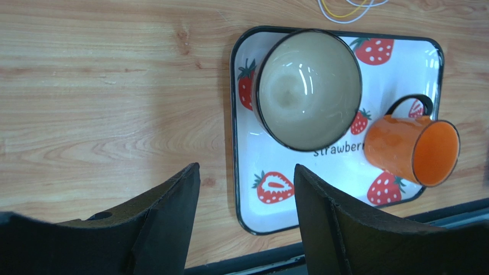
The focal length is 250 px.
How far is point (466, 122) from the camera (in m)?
0.465
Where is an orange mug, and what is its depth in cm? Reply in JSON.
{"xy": [411, 144], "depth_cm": 30.7}
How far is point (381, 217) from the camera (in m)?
0.075
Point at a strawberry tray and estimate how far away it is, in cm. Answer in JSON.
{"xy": [399, 59], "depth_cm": 37.9}
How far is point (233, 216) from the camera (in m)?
0.334
